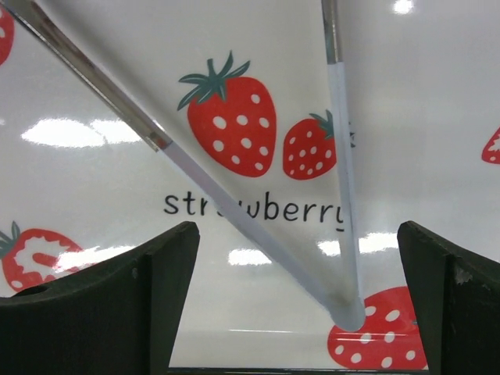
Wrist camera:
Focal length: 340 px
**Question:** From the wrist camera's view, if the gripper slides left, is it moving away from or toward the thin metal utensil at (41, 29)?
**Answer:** Toward.

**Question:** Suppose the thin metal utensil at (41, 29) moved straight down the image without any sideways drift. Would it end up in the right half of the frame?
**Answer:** No.

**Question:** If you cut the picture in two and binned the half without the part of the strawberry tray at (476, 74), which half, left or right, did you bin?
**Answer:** Left.

